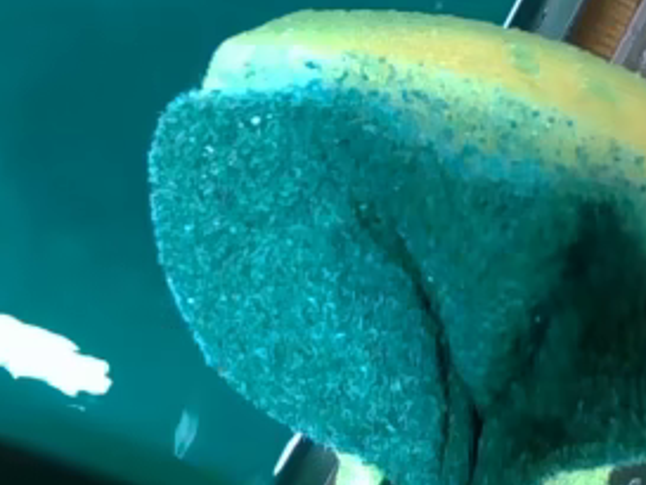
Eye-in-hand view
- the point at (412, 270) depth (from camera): 2.9 inches
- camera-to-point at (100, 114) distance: 9.7 inches
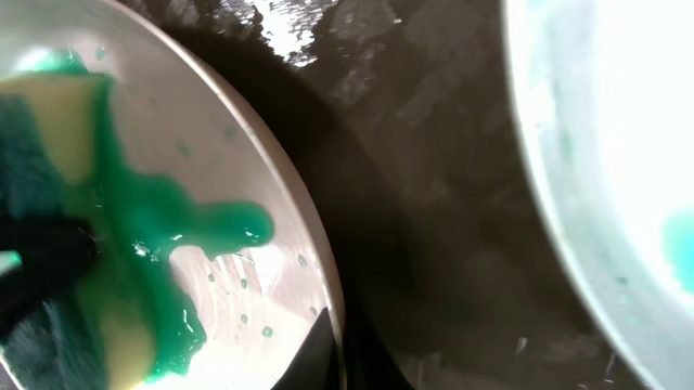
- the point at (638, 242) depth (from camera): 2.6 inches
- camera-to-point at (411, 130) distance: 3.1 inches
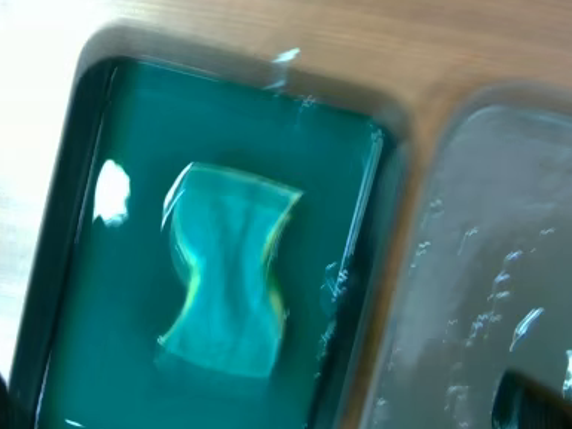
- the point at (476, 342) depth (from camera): 12.4 inches
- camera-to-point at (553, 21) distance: 12.3 inches
